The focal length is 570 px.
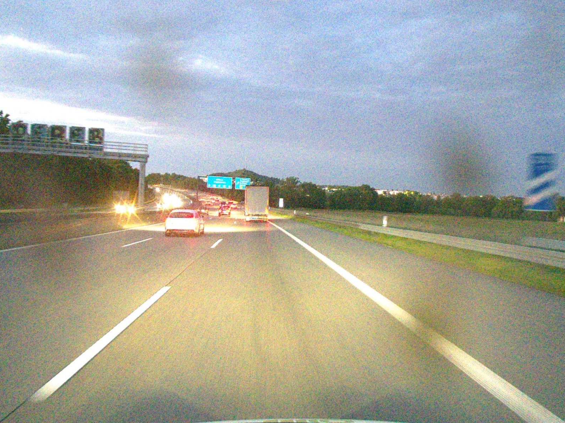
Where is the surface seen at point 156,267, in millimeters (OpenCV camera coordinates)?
(-3219, 1354, 14542)

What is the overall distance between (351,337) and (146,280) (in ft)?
20.8

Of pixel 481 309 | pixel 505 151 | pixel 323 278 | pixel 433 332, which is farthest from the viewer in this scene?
pixel 505 151

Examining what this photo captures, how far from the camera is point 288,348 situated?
6.31 meters

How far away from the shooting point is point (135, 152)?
189 ft

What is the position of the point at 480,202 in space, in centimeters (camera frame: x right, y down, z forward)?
(547, -22, 1580)

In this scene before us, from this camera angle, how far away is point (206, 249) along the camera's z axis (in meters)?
21.0

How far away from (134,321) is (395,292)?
16.4 ft

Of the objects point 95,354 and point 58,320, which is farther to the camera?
point 58,320

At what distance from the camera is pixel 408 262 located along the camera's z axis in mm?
16907

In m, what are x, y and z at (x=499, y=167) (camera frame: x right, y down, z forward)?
(5.96, -1.15, 15.68)

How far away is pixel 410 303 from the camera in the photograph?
30.9ft

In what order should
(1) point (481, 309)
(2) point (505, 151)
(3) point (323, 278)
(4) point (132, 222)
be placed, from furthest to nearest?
(4) point (132, 222)
(2) point (505, 151)
(3) point (323, 278)
(1) point (481, 309)

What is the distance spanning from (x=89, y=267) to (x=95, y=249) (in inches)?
249

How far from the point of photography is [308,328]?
7.37 metres

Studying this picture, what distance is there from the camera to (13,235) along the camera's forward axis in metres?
22.1

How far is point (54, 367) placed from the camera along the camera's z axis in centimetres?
539

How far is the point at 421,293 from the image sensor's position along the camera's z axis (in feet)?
34.6

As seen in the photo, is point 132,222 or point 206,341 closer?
point 206,341

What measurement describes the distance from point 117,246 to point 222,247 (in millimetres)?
4087

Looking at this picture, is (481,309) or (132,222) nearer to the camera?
(481,309)

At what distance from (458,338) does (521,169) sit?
8464 millimetres

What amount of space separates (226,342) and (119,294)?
160 inches
